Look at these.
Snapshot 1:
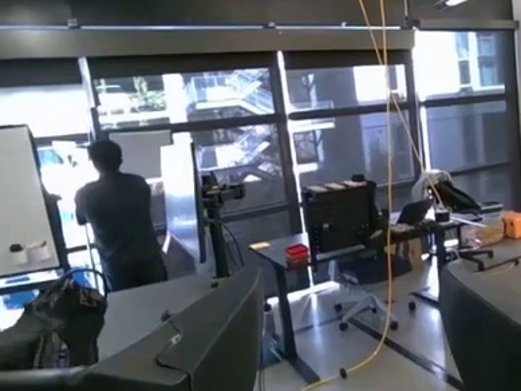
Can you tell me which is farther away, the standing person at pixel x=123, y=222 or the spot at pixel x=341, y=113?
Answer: the spot at pixel x=341, y=113
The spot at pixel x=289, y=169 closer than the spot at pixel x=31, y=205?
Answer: no
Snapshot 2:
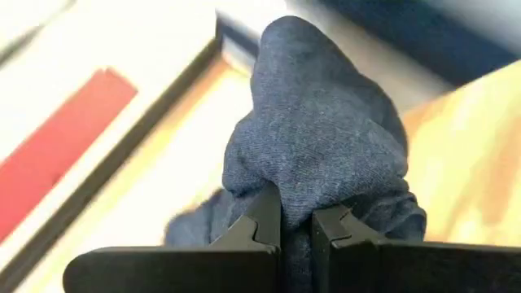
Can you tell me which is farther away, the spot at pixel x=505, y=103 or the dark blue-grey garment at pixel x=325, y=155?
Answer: the spot at pixel x=505, y=103
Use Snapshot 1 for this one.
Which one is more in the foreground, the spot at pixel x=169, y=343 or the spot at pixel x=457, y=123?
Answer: the spot at pixel x=169, y=343
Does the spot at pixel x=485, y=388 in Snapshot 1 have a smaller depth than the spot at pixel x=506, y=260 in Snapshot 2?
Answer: no
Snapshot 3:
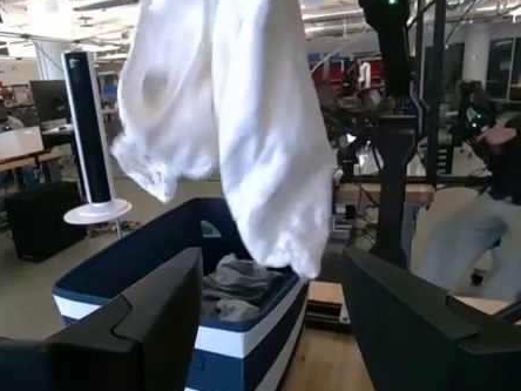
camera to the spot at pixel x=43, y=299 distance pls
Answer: 8.8 feet
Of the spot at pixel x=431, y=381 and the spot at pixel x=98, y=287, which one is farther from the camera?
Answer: the spot at pixel x=98, y=287
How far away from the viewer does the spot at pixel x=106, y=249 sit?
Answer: 1.8 feet
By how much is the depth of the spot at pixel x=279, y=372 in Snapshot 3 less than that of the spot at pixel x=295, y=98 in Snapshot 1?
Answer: 12.2 feet
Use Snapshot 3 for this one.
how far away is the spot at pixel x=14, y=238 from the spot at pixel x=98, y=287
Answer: 11.4 feet
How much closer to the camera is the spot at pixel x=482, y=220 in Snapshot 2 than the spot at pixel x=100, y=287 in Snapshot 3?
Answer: 0.7 feet
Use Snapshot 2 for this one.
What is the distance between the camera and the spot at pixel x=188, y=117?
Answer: 1.1 feet
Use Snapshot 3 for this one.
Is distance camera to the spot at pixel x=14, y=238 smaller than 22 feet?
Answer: yes
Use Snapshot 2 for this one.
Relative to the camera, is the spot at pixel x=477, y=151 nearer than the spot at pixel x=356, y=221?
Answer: no
